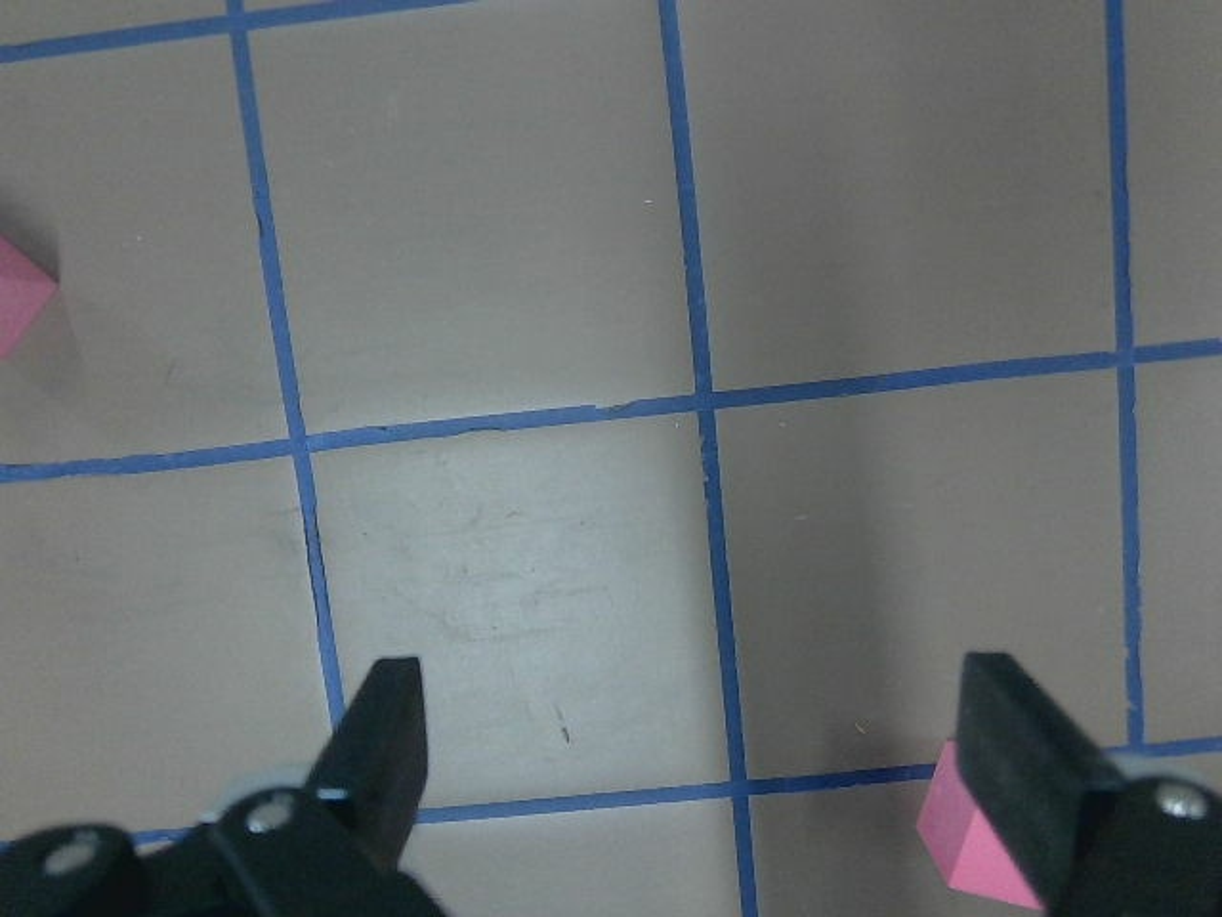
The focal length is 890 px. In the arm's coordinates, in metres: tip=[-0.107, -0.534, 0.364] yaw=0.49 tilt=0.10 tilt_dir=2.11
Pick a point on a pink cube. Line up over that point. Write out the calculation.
Pink cube: pixel (974, 860)
Going straight down, the gripper lands at: (664, 457)
Offset right in the image ≈ 0.166 m
Offset up in the image ≈ -0.216 m
Image right, in the arm's axes = (cos(yaw), sin(yaw)) = (cos(0.49), sin(0.49)) = (0.882, 0.471)
Image up, in the arm's axes = (-sin(yaw), cos(yaw)) = (-0.471, 0.882)
Move = offset right × image right + offset up × image up = 0.166 × (0.882, 0.471) + (-0.216) × (-0.471, 0.882) = (0.248, -0.112) m
New position = tip + move = (-0.107, -0.534) + (0.248, -0.112) = (0.141, -0.646) m
Length of the move = √(0.248² + (-0.112)²) = 0.272 m
Lined up before the move (within 0.02 m)? 0.272 ≥ 0.02, so no
